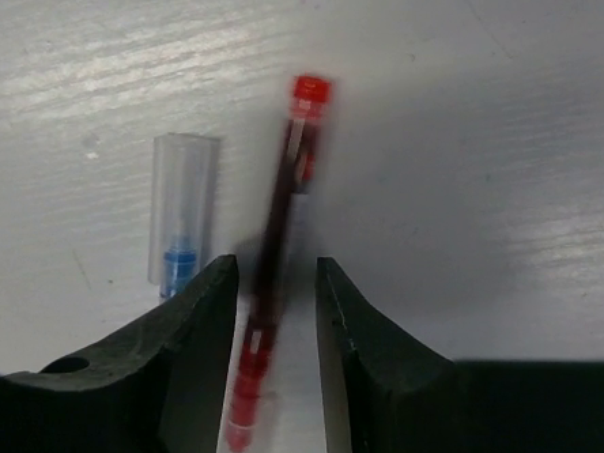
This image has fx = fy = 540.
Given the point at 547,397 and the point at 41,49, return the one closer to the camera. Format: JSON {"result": "point at 547,397"}
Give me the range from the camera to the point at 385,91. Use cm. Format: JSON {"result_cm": 13.3}
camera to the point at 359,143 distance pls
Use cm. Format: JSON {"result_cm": 13.8}
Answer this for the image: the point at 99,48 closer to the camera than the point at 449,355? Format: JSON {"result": true}
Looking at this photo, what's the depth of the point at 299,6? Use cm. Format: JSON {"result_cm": 12.8}
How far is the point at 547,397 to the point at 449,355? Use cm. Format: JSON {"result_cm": 12.9}
